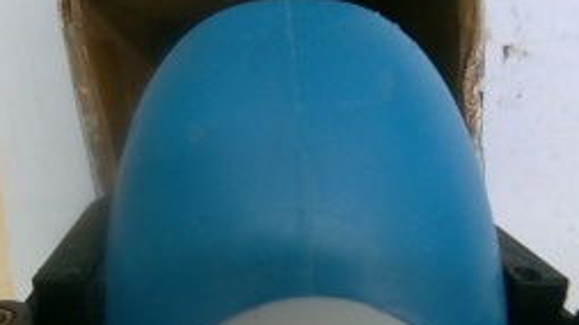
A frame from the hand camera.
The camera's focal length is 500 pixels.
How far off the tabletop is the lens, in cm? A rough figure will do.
30 centimetres

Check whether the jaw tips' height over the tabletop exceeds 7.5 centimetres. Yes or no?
yes

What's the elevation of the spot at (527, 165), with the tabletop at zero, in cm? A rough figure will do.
0 centimetres

